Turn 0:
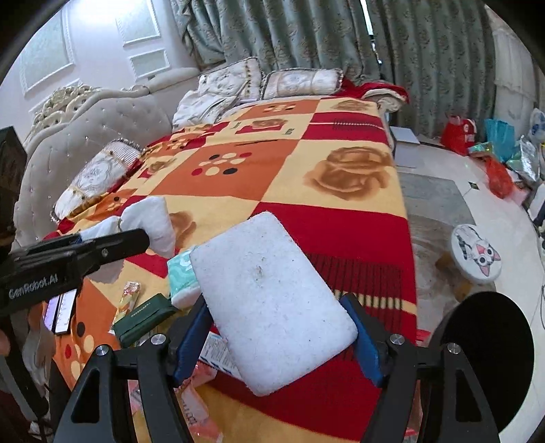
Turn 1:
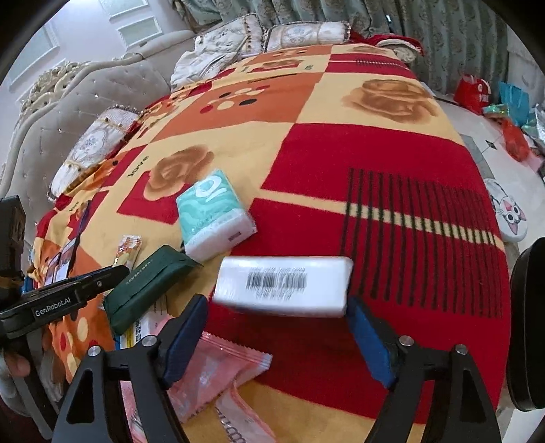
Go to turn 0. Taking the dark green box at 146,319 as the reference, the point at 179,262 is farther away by 5.8 cm.
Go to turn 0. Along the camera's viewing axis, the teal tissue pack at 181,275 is 22.6 cm out.
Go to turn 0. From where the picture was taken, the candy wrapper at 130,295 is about 23.8 cm away.
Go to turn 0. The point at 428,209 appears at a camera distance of 88.8 cm.
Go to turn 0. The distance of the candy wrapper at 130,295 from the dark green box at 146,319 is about 7.7 cm.
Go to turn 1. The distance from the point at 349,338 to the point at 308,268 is 5.0 cm.
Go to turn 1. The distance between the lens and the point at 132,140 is 77.9 cm.
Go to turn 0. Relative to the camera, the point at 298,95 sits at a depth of 139.3 cm.
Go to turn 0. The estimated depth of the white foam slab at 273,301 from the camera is 9.1 cm.
